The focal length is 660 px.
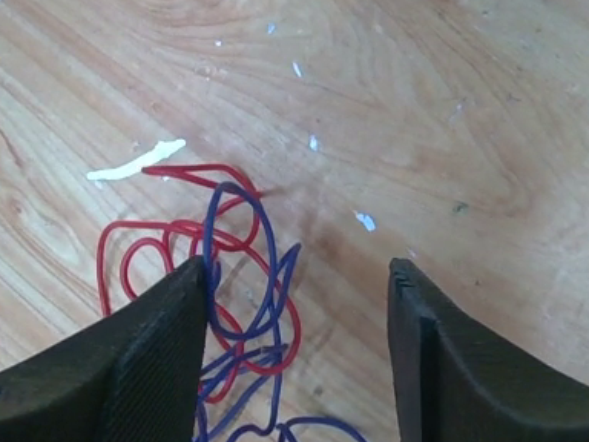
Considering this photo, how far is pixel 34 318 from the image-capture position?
0.215m

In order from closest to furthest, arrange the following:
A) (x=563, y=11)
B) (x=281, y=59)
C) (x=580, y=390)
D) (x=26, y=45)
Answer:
1. (x=580, y=390)
2. (x=563, y=11)
3. (x=281, y=59)
4. (x=26, y=45)

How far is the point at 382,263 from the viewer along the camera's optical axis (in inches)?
7.22

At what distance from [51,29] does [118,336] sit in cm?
14.1

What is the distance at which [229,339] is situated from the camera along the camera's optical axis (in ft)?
0.647

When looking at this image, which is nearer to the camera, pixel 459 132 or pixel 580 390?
pixel 580 390

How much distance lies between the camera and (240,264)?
0.194 metres

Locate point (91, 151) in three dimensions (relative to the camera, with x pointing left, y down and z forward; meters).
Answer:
(0.062, -0.022, 0.204)

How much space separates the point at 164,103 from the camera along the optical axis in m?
0.196

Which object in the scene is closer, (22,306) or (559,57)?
(559,57)

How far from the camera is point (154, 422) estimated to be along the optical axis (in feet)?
0.312

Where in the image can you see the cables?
(238,303)

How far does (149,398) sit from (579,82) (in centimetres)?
13.3

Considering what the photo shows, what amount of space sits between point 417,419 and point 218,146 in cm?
11.9

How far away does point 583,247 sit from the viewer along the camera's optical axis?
6.65 inches

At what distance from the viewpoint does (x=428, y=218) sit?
0.179m

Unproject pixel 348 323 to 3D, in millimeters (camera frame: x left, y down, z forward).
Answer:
(-16, 29, 187)
